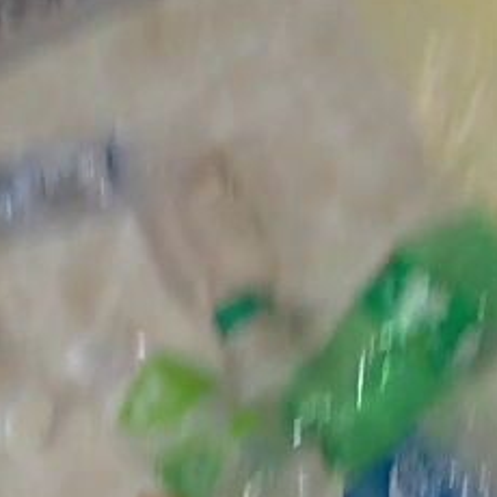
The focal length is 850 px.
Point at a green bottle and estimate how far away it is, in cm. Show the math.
Pixel: (437, 301)
Opposite edges: (357, 299), (456, 379)
Span in pixels = √((456 - 357)² + (379 - 299)²) = 127 px
Real span ≈ 5.6 cm
Depth = focal length · real span / span in pixels = 850 · 5.6 / 127 = 37.5 cm
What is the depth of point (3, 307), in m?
0.60
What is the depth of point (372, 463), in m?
0.38
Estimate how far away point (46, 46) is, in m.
0.67
